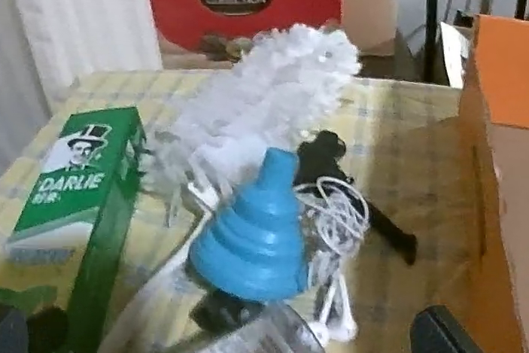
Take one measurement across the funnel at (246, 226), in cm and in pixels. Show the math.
Physical size ≈ 5.1 cm
Opposite edges: (204, 230), (299, 222)
Apparent size = √((299 - 204)² + (230 - 222)²) = 95 px
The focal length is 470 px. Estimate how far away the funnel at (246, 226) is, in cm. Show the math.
Depth = focal length × physical size / apparent size = 470 × 5.1 / 95 = 25.2 cm
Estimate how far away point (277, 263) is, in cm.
23.1
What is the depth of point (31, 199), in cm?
28.0
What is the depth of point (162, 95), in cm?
42.7
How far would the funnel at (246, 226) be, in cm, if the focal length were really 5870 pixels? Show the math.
Depth = focal length × physical size / apparent size = 5870 × 5.1 / 95 = 315.1 cm
